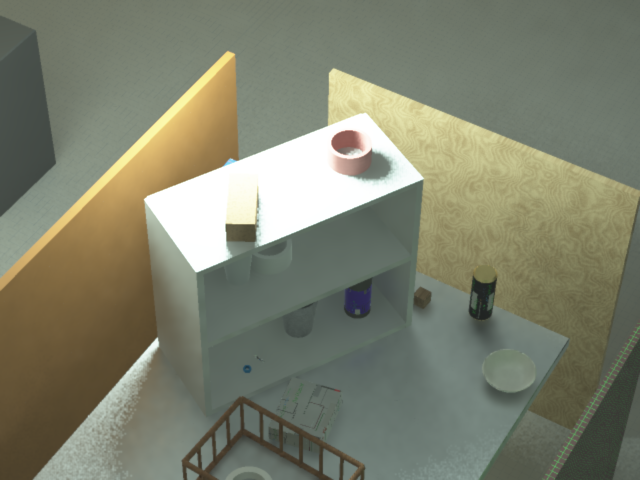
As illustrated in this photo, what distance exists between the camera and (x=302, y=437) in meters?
3.168

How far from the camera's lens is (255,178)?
310.2 cm

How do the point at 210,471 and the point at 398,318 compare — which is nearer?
the point at 210,471

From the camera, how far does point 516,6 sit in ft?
17.660

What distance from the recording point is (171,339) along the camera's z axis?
10.967 feet

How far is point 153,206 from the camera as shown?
311.5 centimetres

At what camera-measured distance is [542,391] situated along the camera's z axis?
4121 mm

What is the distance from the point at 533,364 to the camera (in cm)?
339.7

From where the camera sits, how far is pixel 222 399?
3.342 m

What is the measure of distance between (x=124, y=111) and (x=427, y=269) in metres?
1.386

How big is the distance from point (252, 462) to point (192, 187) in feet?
1.910

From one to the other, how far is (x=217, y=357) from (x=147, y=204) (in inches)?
17.96

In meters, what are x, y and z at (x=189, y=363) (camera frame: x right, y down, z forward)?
(-0.271, 0.257, 3.285)

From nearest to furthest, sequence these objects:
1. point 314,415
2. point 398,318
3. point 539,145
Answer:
point 314,415
point 398,318
point 539,145

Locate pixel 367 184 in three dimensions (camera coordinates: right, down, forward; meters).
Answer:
(0.095, -0.111, 3.165)

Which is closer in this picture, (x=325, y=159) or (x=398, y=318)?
(x=325, y=159)

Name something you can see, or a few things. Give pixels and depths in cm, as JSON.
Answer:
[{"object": "box", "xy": [242, 207], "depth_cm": 304.7}, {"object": "block", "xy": [422, 297], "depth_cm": 352.5}]

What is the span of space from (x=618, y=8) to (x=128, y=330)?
2527 millimetres
